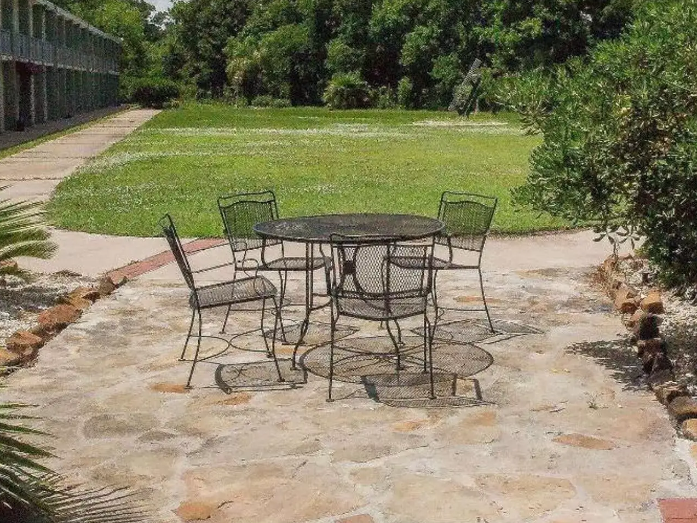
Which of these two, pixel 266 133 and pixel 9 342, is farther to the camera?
pixel 266 133

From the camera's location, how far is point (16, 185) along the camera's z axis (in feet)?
65.5

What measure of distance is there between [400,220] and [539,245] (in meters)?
4.95

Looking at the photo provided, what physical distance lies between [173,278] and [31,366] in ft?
10.3

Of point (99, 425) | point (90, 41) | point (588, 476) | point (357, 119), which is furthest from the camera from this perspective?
point (90, 41)

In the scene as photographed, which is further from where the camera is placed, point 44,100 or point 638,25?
point 44,100

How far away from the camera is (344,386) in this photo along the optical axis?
20.9 feet

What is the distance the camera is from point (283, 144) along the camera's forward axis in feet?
102

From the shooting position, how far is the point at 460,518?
4.39 metres

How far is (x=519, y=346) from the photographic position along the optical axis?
721 cm

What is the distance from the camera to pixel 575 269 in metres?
10.2

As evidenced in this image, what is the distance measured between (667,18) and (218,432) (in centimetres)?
355

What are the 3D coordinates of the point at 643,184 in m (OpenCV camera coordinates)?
(1.70, -0.44, 5.93)

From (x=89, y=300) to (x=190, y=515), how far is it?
186 inches

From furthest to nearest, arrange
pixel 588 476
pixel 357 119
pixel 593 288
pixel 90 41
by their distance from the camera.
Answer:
pixel 90 41
pixel 357 119
pixel 593 288
pixel 588 476

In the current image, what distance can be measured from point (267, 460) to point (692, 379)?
2644mm

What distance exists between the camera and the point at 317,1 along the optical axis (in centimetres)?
6536

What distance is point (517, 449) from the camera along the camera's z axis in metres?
5.18

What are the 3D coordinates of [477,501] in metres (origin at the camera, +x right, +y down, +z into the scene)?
(0.56, 1.02, 4.56)

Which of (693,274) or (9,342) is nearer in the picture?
(693,274)

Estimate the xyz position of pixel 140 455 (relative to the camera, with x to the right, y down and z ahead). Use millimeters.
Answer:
(-981, 918, 5303)

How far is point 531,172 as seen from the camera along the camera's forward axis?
22.3 feet

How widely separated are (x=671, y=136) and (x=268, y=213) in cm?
343
